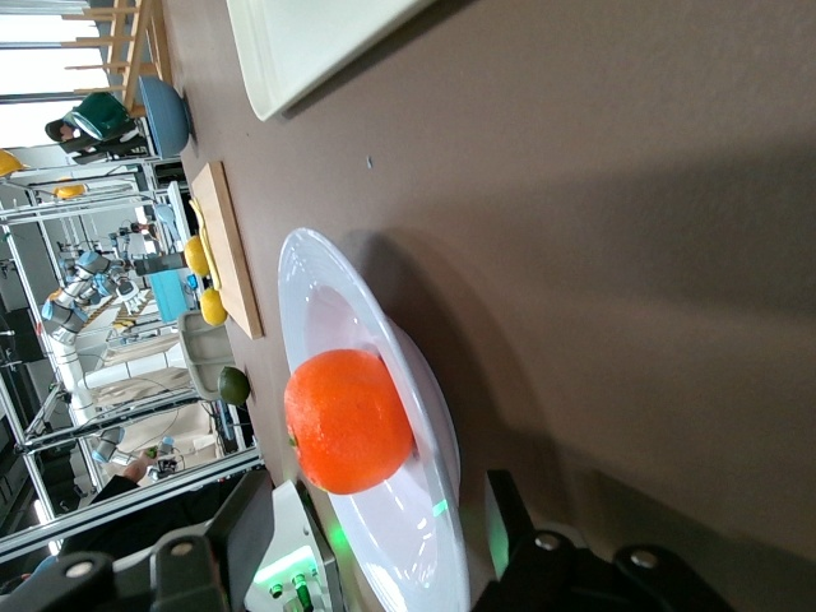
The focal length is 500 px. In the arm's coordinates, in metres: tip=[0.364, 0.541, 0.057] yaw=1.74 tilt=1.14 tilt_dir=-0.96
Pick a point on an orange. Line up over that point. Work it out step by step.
Orange: at (346, 421)
Going straight down, the gripper lands at: (426, 468)
Error right in the image ≈ -0.067 m
Error up in the image ≈ -0.029 m (measured in the arm's xy plane; from this camera angle, the point appears above the landing spot)
Image right, in the arm's axes = (cos(yaw), sin(yaw)) = (cos(1.74), sin(1.74)) = (-0.168, 0.986)
Image up, in the arm's axes = (-sin(yaw), cos(yaw)) = (-0.986, -0.168)
Move = error right · image right + error up · image up = -0.067 · (-0.168, 0.986) + (-0.029) · (-0.986, -0.168) = (0.040, -0.061) m
New position = tip + move = (0.364, 0.541) + (0.040, -0.061) = (0.404, 0.480) m
Distance to move = √(0.040² + (-0.061)²) = 0.073 m
Already lined up (within 0.02 m)? 0.073 ≥ 0.02, so no
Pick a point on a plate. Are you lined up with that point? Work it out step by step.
Plate: at (421, 510)
Going straight down, the gripper lands at: (426, 468)
Error right in the image ≈ -0.047 m
Error up in the image ≈ -0.090 m
Image right, in the arm's axes = (cos(yaw), sin(yaw)) = (cos(1.74), sin(1.74)) = (-0.168, 0.986)
Image up, in the arm's axes = (-sin(yaw), cos(yaw)) = (-0.986, -0.168)
Move = error right · image right + error up · image up = -0.047 · (-0.168, 0.986) + (-0.090) · (-0.986, -0.168) = (0.097, -0.031) m
New position = tip + move = (0.364, 0.541) + (0.097, -0.031) = (0.461, 0.510) m
Distance to move = √(0.097² + (-0.031)²) = 0.102 m
Lined up (within 0.02 m)? 0.102 ≥ 0.02, so no
